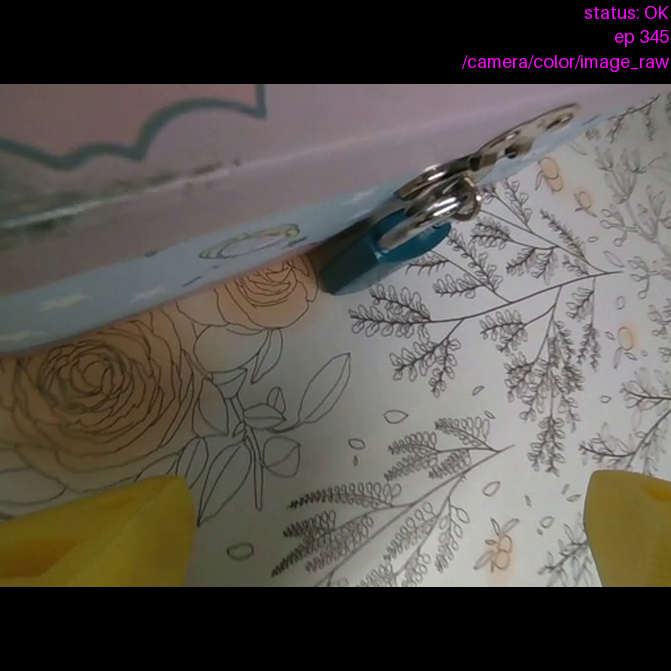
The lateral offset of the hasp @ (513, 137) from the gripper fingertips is 1.9 centimetres to the right.
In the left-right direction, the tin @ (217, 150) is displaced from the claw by 1.5 centimetres to the left.
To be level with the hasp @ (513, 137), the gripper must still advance 1.5 centimetres.
